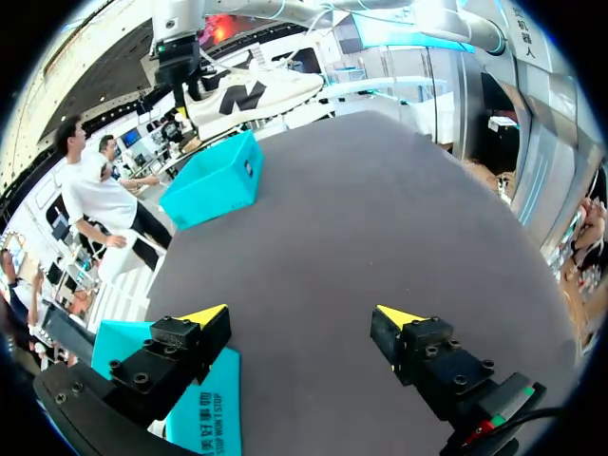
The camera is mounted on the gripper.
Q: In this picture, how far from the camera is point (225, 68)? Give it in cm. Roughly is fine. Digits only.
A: 27
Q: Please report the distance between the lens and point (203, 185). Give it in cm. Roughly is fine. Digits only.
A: 51
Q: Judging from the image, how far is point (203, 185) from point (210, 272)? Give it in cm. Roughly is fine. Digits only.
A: 24
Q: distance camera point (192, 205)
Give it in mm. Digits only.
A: 548
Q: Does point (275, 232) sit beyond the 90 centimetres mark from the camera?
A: no
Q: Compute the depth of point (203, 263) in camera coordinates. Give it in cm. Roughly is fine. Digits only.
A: 46
